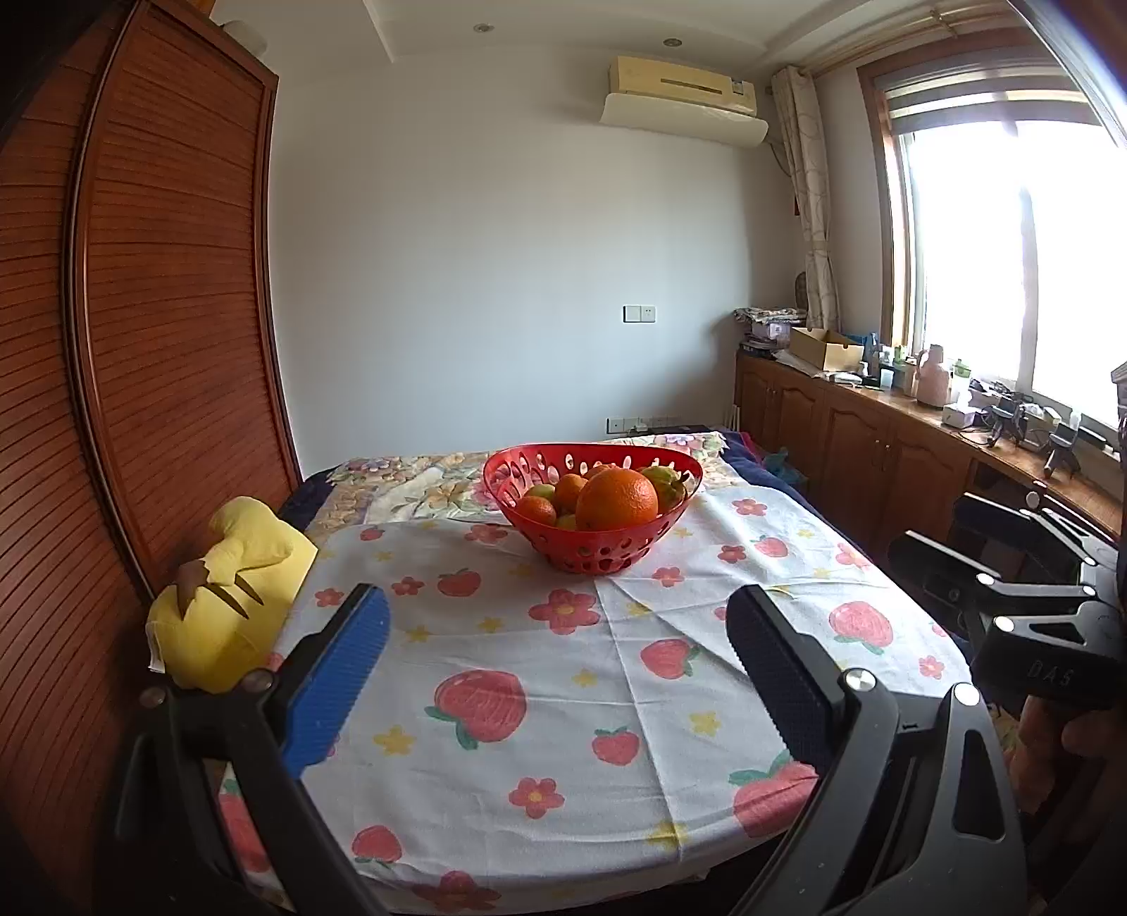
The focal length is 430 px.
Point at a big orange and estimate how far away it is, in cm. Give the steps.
Position in the image: (616, 497)
Edges: (577, 501), (656, 495)
Span in the image = sqrt((656 - 577)^2 + (501 - 495)^2) = 79 px
Real span ≈ 7.7 cm
Distance from the camera = focal length * real span / span in the image = 430 * 7.7 / 79 = 41.9 cm
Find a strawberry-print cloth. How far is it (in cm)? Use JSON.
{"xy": [549, 739], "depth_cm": 27.5}
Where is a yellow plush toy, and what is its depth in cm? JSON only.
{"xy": [213, 628], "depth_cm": 41.2}
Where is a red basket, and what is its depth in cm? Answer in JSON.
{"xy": [518, 468], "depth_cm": 55.2}
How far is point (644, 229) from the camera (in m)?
1.949
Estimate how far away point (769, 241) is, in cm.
202.1
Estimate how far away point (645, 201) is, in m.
1.891
